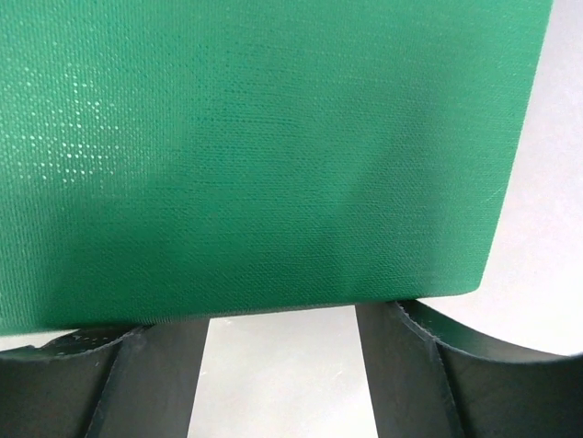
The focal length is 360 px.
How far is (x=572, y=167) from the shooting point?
18.7cm

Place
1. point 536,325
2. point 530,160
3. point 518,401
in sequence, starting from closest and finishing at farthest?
point 518,401, point 530,160, point 536,325

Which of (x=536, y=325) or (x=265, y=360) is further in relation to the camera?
(x=536, y=325)

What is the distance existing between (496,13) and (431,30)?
1.9 cm

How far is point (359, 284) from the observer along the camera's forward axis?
9.7 centimetres

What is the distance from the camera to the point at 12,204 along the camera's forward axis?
2.90 inches

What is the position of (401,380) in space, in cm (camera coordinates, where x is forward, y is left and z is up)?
(8.8, -2.7, -4.0)

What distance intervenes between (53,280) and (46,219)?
0.014 metres

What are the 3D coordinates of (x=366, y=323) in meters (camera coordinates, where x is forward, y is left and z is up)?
(0.125, -0.026, -0.036)

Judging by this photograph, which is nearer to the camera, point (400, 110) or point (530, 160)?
point (400, 110)

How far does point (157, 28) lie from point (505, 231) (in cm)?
19.1

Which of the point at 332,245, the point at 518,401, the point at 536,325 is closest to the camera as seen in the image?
the point at 518,401

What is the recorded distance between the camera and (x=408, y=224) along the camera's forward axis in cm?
9.7

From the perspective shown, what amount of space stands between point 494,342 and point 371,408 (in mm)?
170

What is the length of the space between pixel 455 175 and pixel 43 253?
10.2 cm

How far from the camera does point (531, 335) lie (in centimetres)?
23.2

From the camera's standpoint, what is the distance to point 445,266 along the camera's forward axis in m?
0.103

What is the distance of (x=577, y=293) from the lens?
0.747 ft

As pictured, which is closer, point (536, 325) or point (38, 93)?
point (38, 93)

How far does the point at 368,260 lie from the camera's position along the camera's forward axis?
0.316 ft

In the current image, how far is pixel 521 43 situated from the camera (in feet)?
0.309

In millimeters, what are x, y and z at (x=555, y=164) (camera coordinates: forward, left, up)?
(184, -136, 28)

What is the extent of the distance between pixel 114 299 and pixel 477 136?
0.101m
